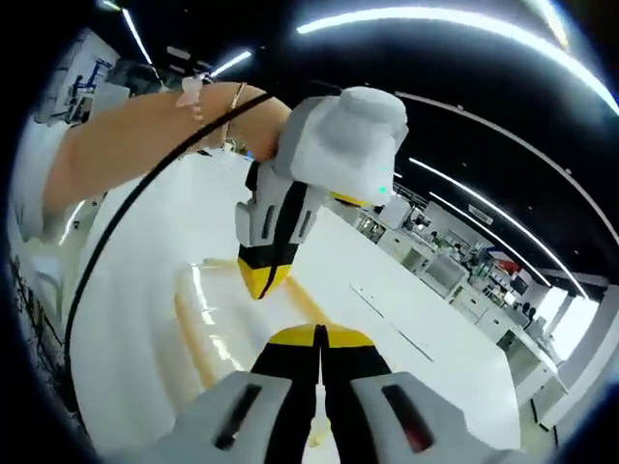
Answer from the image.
Point [415, 170] has a depth from the camera of 478.3 cm.
Point [202, 182] has a depth from the camera of 61.6 cm.
Point [339, 141] has a depth from the camera of 9.2 cm.
